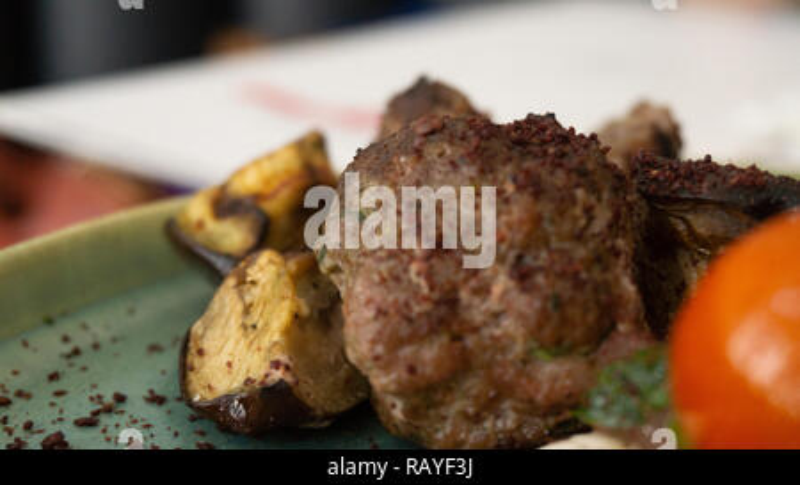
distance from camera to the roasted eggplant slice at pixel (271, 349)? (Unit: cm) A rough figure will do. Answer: About 28 centimeters from the camera.
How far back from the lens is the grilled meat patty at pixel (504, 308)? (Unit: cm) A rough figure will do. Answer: 25 centimeters, roughly.
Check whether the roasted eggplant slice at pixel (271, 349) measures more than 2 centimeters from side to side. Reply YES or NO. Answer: YES
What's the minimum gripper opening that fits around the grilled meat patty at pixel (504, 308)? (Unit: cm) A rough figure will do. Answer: Approximately 6 centimeters.
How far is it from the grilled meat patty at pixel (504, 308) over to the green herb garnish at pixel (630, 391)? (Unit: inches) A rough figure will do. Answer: About 1 inch, straight-line.
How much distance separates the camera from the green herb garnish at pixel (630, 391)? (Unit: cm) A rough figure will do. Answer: 25 centimeters from the camera.
